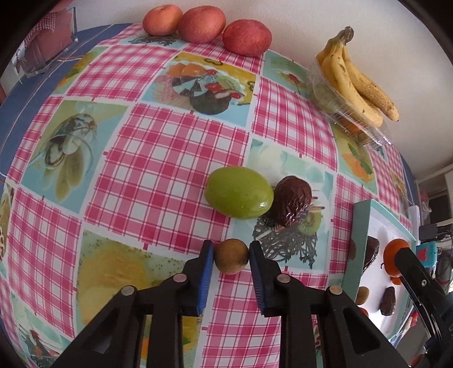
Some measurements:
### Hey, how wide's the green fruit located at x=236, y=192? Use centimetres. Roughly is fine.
5 centimetres

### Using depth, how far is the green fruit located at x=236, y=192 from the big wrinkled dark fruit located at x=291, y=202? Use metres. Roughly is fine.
0.05 metres

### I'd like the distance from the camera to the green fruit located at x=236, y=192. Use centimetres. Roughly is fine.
12 centimetres

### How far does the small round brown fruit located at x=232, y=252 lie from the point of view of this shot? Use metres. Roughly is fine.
0.12 metres

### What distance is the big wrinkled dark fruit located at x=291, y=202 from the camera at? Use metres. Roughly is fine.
0.14 metres

